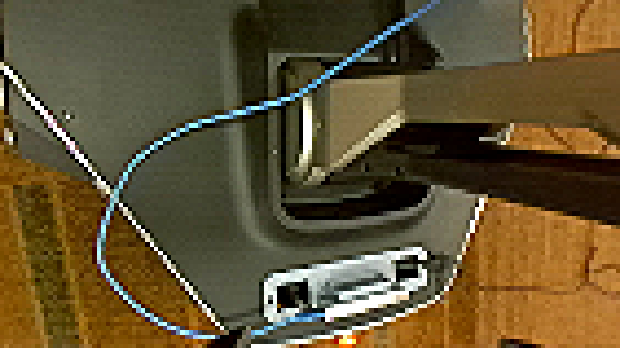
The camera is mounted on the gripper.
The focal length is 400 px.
What distance separates the point at 90,169 from the camera? Don't use digits.
Thirteen inches.
What distance separates the point at 261,279 from the camera? Don't use digits.
Sixteen inches.
What distance separates the point at 485,253 from the camera? Don't use digits.
Forty inches.
What distance separates the point at 244,314 from the camera? Don't use digits.
Sixteen inches.
What distance separates the point at 19,59 from the camera? Don't use digits.
Thirteen inches.
What distance separates the point at 415,257 from the camera? Don't use digits.
Twenty inches.
